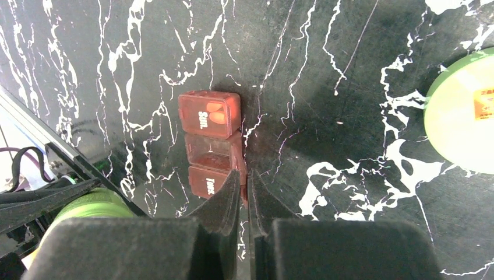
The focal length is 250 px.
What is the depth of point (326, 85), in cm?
14.4
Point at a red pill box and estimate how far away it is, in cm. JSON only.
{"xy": [208, 108], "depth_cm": 16.6}
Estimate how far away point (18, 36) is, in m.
0.33
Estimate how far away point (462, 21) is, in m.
0.10
